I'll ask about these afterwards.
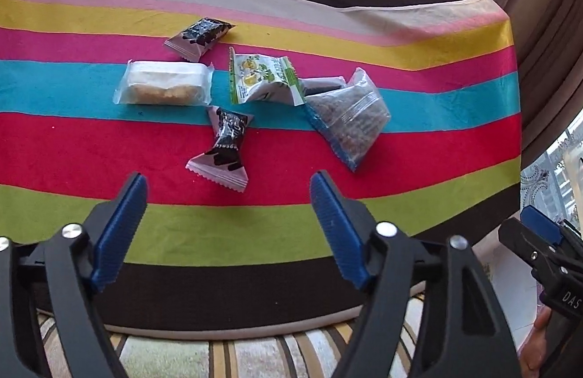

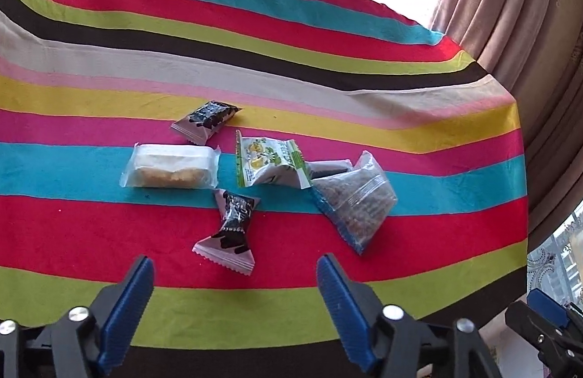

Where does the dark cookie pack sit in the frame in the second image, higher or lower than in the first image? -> Lower
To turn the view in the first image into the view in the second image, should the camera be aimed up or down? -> Up
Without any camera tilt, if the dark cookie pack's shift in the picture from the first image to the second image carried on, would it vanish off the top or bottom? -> Bottom
